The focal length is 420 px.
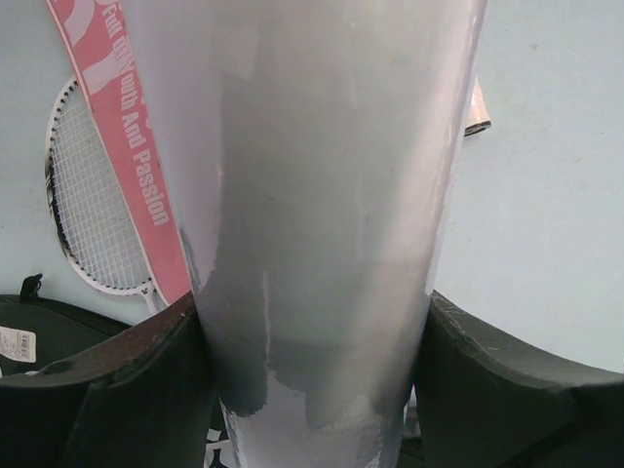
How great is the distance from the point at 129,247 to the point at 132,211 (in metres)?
0.05

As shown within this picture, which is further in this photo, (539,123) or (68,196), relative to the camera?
(68,196)

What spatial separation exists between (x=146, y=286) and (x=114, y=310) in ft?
0.19

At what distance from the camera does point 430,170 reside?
68mm

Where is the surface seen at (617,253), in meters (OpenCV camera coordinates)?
(0.209, 0.014, 0.280)

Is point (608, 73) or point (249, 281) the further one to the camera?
point (608, 73)

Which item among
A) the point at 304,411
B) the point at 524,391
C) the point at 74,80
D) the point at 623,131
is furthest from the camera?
the point at 74,80

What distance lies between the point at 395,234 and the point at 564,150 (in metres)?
0.28

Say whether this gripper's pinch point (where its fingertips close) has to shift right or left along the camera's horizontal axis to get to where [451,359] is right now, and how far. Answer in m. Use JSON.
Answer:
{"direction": "right", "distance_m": 0.030}

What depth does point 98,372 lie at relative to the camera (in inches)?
2.71

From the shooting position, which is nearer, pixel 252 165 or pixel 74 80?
pixel 252 165

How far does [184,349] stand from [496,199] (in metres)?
0.27

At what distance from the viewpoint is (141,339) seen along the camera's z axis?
9.0 cm

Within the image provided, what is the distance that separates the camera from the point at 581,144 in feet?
0.94

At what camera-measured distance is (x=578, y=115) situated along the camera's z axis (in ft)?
0.94

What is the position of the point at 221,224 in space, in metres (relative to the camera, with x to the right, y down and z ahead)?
(-0.016, -0.002, 0.074)

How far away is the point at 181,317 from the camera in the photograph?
105 mm

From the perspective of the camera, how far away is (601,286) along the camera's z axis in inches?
11.19

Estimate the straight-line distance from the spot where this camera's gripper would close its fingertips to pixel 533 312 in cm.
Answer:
22.2

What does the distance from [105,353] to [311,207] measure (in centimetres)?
5.2

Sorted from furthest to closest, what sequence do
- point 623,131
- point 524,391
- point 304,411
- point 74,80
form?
point 74,80
point 623,131
point 304,411
point 524,391

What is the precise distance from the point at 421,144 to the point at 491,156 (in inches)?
10.72

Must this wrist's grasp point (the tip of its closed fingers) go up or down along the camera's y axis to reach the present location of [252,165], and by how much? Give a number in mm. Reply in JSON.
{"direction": "up", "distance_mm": 29}

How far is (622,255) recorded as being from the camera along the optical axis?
27.9cm

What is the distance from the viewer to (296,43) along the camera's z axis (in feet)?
0.18

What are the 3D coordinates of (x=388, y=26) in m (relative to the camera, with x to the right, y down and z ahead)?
(0.010, -0.026, 0.052)

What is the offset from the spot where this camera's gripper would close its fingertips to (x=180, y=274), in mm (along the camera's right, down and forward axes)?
(-116, 17, 219)
